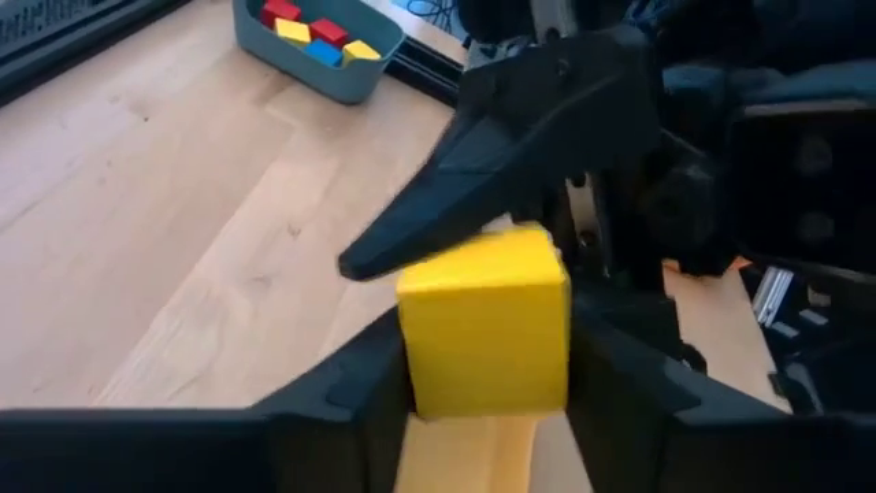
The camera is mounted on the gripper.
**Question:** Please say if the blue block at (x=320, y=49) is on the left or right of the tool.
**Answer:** left

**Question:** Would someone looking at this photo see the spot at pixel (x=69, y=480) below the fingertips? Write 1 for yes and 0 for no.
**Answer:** 1

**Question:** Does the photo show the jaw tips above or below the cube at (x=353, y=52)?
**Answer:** below

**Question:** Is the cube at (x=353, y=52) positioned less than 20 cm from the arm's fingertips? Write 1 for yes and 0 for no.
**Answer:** 0

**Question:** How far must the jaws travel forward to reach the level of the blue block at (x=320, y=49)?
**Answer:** 0.372 m

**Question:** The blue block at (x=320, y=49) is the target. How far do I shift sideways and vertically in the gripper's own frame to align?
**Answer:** 0.129 m to the left, then 0.093 m up

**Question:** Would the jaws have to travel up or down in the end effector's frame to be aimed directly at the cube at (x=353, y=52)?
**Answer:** up

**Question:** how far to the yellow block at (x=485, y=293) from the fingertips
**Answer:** 0.035 m

